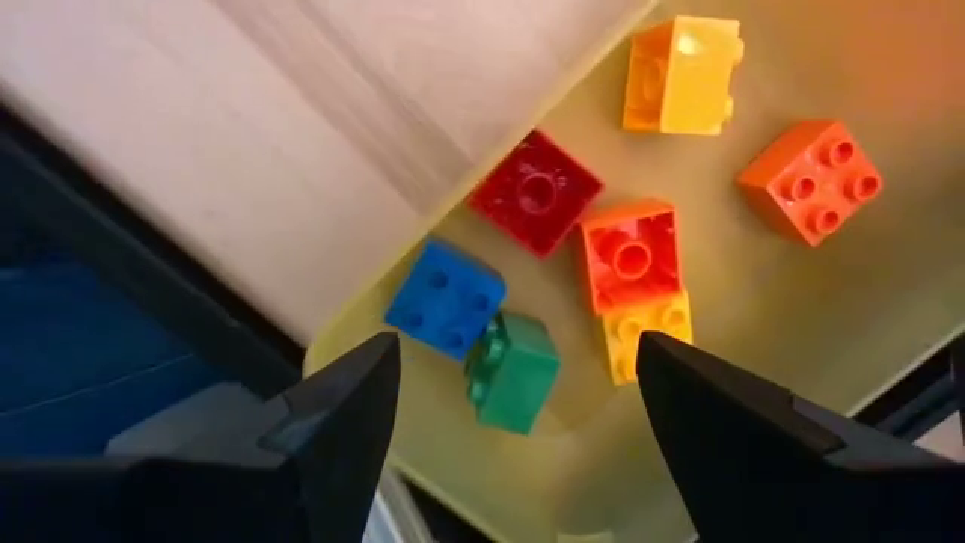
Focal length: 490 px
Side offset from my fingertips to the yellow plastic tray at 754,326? To be in line with the yellow plastic tray at 754,326, the fingertips should slide 10.1 cm right.
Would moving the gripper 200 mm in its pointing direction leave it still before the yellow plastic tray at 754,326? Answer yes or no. no
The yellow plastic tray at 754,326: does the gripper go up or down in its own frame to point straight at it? In the end effector's frame, the vertical direction toward the yellow plastic tray at 754,326 is down.
